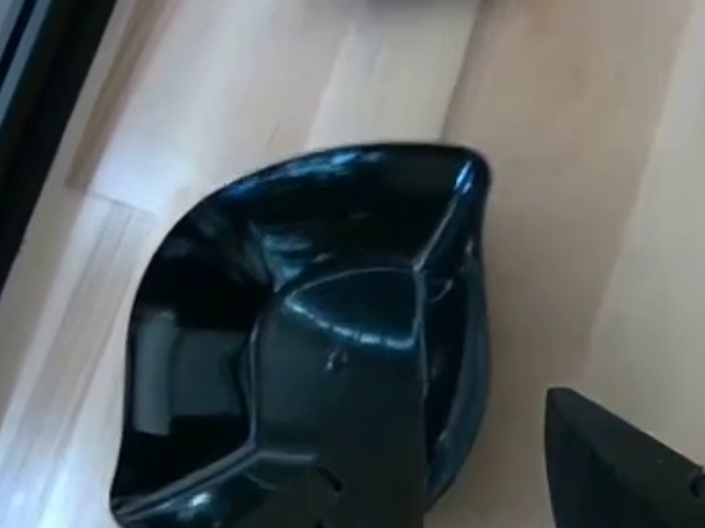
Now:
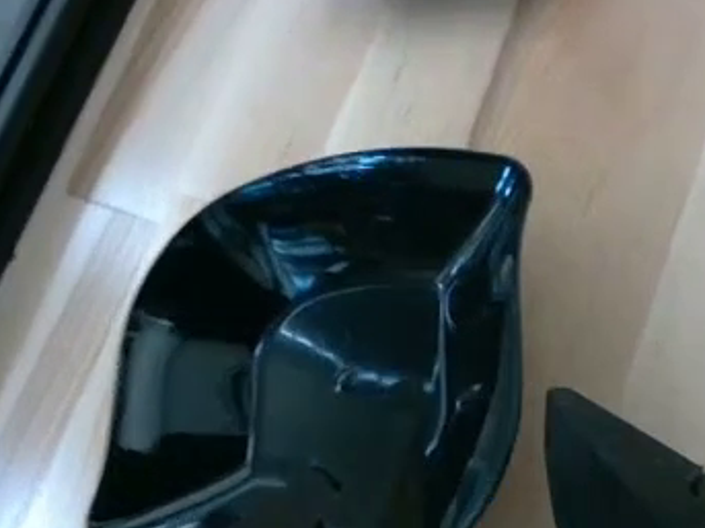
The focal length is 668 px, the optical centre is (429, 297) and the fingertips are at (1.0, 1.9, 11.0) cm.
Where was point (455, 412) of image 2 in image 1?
[431, 384]
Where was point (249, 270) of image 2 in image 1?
[242, 263]
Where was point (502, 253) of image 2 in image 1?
[467, 239]
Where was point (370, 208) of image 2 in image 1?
[348, 205]
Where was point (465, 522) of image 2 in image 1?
[439, 487]
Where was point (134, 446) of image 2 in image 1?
[146, 429]
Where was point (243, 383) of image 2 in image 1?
[241, 367]
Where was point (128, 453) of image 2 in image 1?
[141, 434]
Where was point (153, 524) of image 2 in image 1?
[169, 498]
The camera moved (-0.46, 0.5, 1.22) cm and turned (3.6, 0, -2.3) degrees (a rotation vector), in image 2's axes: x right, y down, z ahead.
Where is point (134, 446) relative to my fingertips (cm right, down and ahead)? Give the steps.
Same point in image 1: (146, 429)
Lens distortion: small, but the point shifts too little to triangulate reliably
Depth ≈ 14.0 cm
Right of the camera = (x − centre x) × depth ÷ focal length = (134 − 429) × 14.0 ÷ 668 = -6.2 cm
Down from the camera = (y − centre y) × depth ÷ focal length = (446 − 297) × 14.0 ÷ 668 = 3.1 cm
Offset = (right, down, depth) − fingertips = (-6.2, 3.1, 14.0) − (1.0, 1.9, 11.0) = (-7.2, 1.2, 3.0) cm
Would the fingertips close on that exact spot? no
